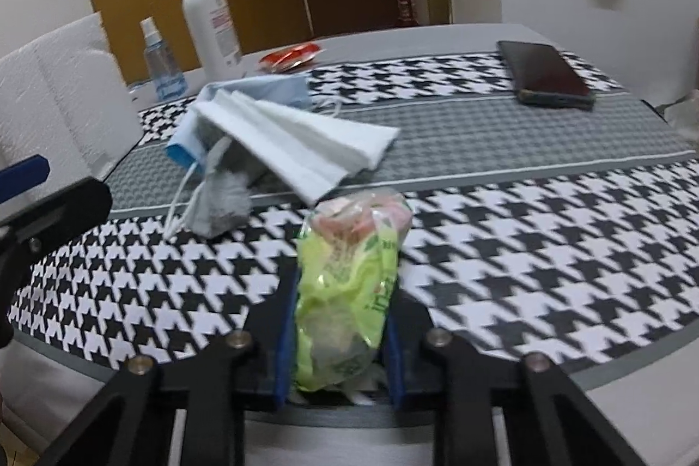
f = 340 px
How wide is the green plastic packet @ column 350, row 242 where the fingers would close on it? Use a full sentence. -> The green plastic packet @ column 350, row 242 has a width of 0.029 meters.
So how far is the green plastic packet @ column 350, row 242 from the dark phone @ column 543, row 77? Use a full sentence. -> Measured point to point, the green plastic packet @ column 350, row 242 and the dark phone @ column 543, row 77 are 0.268 meters apart.
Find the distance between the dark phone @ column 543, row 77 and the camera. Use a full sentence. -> The camera's distance to the dark phone @ column 543, row 77 comes out to 0.258 meters.
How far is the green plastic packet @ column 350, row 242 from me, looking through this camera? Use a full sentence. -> The distance from the camera to the green plastic packet @ column 350, row 242 is 0.114 meters.
